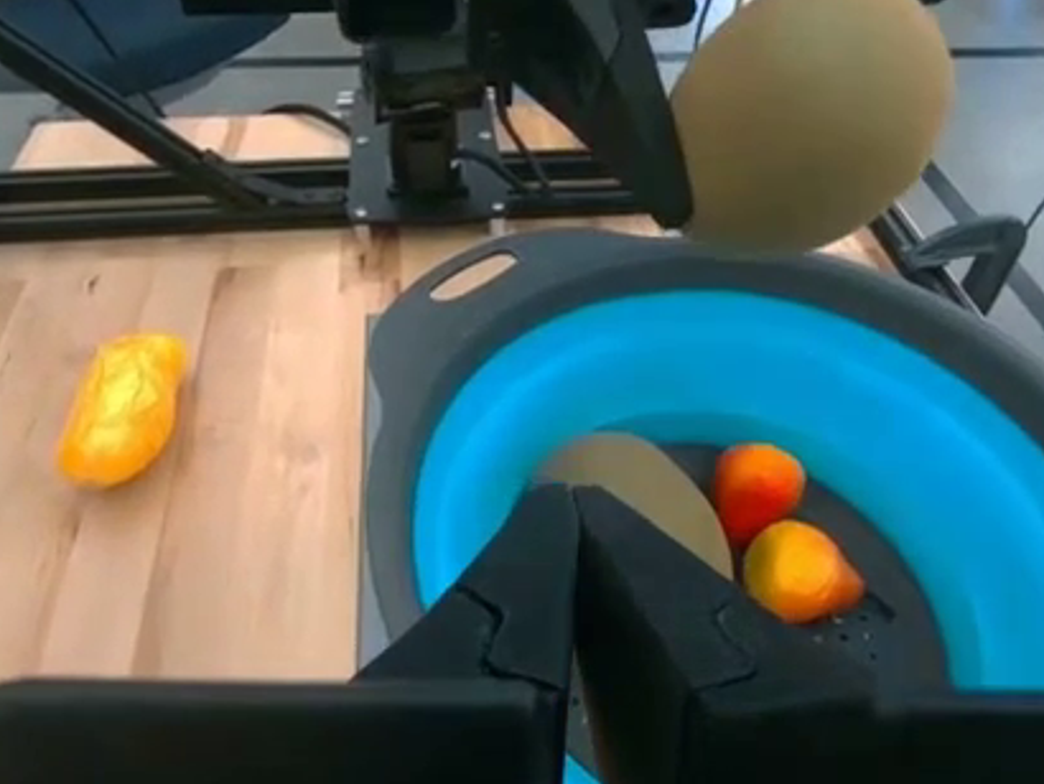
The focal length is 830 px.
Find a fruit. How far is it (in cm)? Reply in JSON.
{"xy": [803, 581], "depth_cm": 25.9}
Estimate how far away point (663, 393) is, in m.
0.28
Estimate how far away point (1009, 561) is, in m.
0.23
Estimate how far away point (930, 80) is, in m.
0.16
